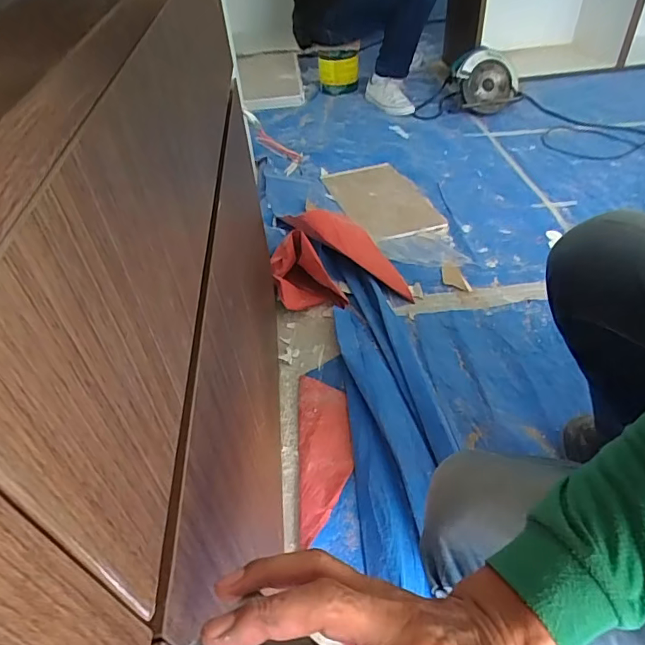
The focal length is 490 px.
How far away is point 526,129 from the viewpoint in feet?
5.209

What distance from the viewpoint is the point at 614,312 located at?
472 millimetres

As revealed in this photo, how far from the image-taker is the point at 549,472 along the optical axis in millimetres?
438

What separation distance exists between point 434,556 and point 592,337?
267 millimetres

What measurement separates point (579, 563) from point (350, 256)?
82.8cm

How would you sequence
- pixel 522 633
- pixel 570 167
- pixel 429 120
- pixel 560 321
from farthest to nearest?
1. pixel 429 120
2. pixel 570 167
3. pixel 560 321
4. pixel 522 633

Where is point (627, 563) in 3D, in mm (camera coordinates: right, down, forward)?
(179, 141, 287)

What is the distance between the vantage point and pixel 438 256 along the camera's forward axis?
3.733 feet

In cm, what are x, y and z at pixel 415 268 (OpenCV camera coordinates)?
(21.0, -12.2, 109.3)

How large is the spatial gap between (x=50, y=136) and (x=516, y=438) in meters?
0.785

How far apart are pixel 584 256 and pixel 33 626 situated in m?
0.510

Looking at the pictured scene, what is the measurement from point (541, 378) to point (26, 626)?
895mm

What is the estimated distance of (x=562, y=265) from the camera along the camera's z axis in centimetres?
49.2

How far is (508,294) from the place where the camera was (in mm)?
1045

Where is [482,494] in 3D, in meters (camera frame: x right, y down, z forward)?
(0.144, 0.154, 0.439)

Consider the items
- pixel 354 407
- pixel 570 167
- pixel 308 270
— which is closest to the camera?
pixel 354 407

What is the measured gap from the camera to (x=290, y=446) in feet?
2.700

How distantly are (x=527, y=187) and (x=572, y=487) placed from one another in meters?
1.190

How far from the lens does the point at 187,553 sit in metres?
0.263

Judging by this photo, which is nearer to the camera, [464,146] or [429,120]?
[464,146]

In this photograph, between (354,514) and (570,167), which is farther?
(570,167)

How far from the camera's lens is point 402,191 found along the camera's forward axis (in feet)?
4.489

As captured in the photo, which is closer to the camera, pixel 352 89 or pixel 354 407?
pixel 354 407
